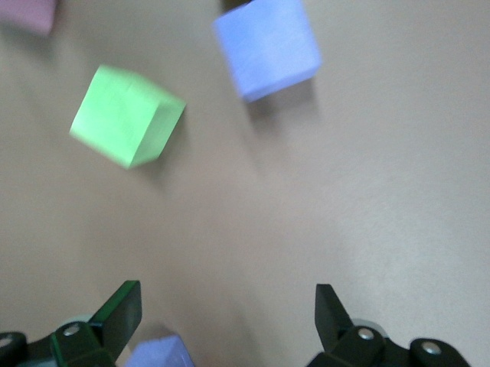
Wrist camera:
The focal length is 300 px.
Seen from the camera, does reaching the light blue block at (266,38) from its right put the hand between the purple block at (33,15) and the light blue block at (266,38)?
no
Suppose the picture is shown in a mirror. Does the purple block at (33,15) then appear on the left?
no
